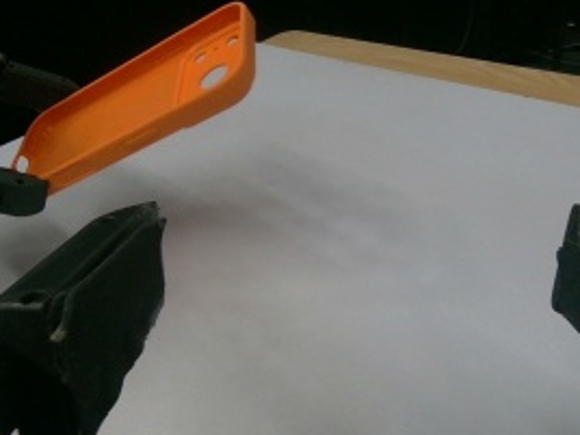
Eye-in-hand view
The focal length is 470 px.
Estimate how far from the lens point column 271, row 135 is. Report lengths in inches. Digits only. 16.0
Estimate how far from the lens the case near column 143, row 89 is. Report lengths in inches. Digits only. 10.2
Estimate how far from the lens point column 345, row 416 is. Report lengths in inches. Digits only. 8.1
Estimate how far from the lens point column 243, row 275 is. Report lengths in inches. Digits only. 11.1
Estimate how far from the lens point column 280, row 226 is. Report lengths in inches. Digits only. 12.2
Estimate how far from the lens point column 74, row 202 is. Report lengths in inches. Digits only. 15.0
